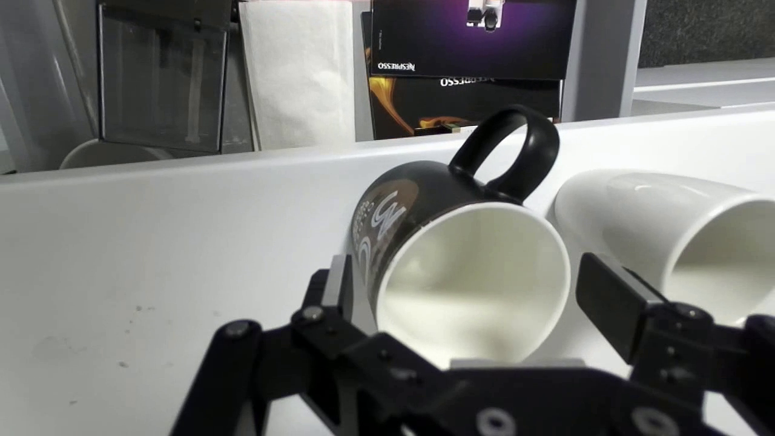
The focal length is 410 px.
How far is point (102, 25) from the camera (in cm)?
29.2
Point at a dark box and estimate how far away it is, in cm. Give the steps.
Position in the image: (442, 38)
Endpoints: (372, 38), (570, 40)
Span in pixels = √((570 - 372)² + (40 - 38)²) = 198 px
Real span ≈ 20.9 cm
Depth = focal length × real span / span in pixels = 410 × 20.9 / 198 = 43.3 cm
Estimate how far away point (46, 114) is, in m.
0.344
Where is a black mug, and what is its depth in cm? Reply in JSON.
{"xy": [461, 255], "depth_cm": 24.3}
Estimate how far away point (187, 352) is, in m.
0.258
